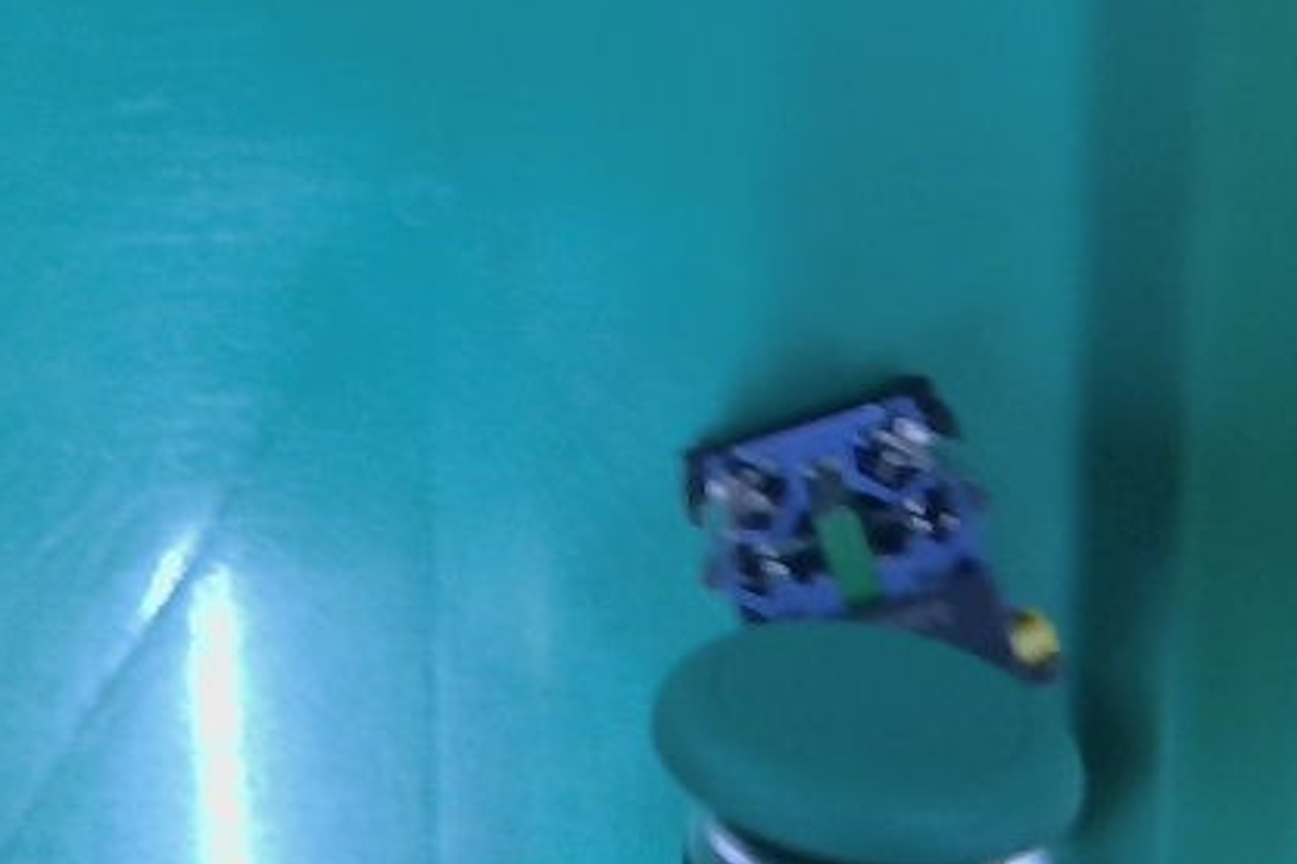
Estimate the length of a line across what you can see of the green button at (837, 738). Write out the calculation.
Physical span ≈ 4.2 cm
Opposite edges: (663, 695), (1077, 798)
Apparent span = √((1077 - 663)² + (798 - 695)²) = 427 px
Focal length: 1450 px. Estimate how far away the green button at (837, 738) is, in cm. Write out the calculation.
Depth = focal length · physical span / apparent span = 1450 · 4.2 / 427 = 14.3 cm
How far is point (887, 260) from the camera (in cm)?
20.1
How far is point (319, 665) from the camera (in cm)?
21.1
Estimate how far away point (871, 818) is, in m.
0.128
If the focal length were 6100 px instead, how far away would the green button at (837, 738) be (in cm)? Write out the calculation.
Depth = focal length · physical span / apparent span = 6100 · 4.2 / 427 = 60.0 cm
